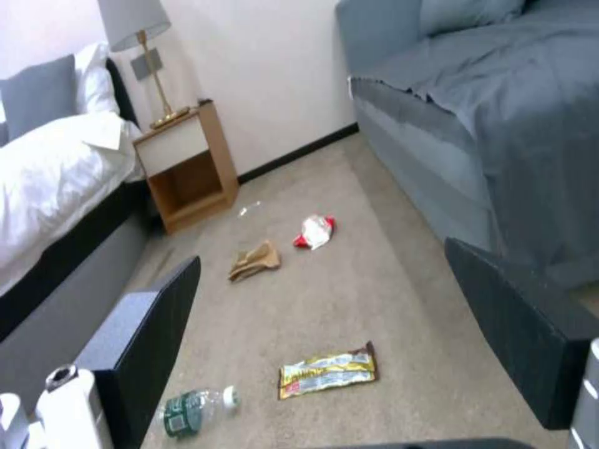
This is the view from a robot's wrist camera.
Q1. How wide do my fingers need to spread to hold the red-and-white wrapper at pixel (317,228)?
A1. 0.100 m

